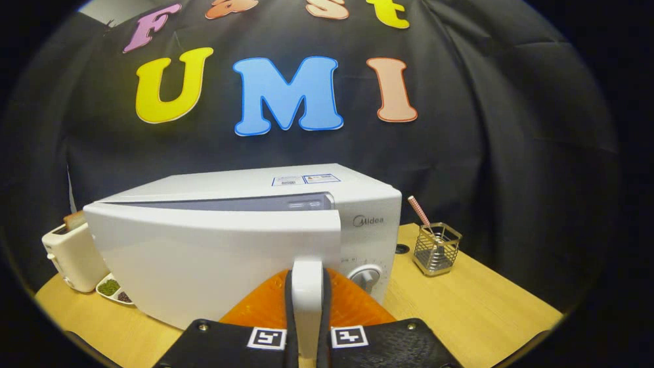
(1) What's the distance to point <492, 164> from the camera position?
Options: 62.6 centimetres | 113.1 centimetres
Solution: 62.6 centimetres
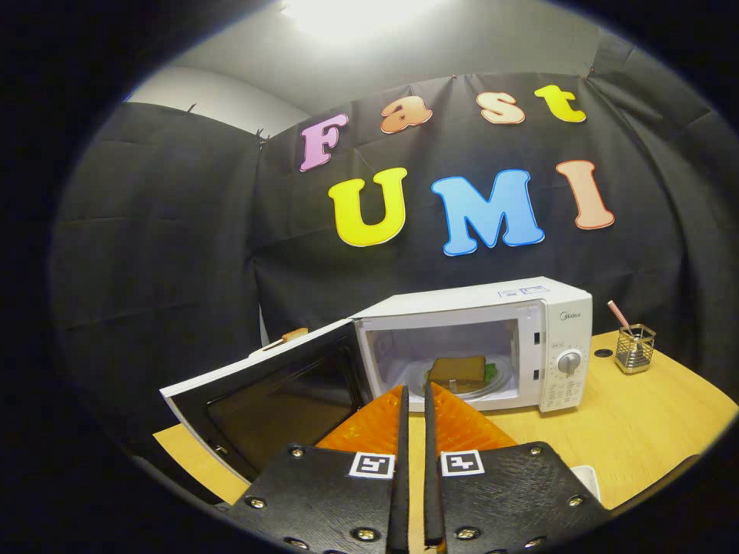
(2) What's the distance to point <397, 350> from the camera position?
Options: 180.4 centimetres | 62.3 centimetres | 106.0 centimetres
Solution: 62.3 centimetres
